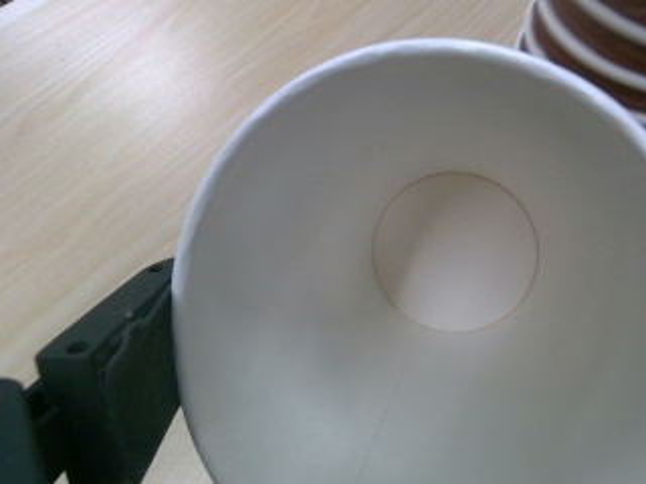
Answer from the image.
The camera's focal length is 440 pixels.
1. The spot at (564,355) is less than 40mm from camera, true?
no
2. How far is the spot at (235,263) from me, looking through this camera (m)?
0.077m
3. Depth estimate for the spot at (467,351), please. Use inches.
4.0in
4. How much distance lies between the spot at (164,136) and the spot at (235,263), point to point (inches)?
8.4in
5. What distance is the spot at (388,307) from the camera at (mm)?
116mm
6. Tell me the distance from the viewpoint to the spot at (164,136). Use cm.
26.4cm
